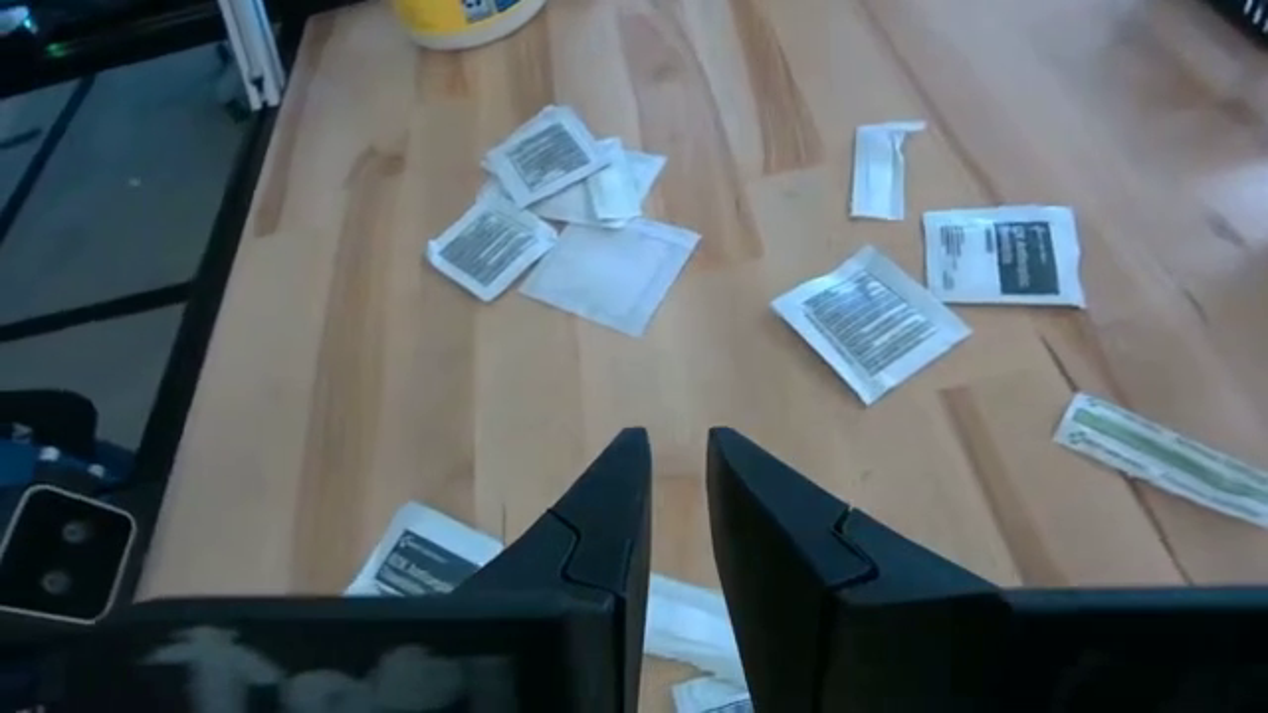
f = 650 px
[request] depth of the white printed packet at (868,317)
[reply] about 25.4 cm
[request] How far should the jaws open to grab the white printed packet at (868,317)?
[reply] about 5.4 cm
